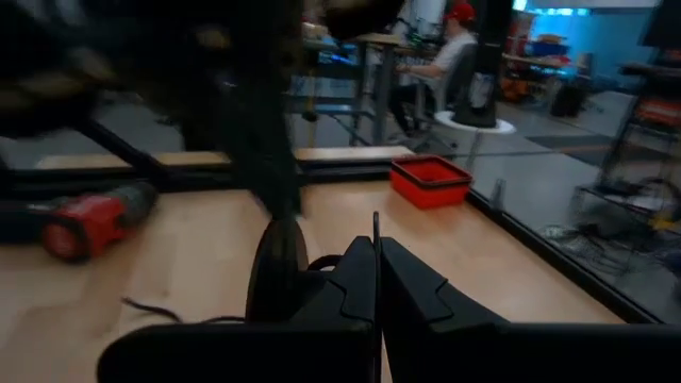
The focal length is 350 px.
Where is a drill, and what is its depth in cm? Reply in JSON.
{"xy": [75, 225], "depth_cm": 36.6}
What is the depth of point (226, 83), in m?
0.121
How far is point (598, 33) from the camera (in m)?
4.517
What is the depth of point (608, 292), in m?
0.407
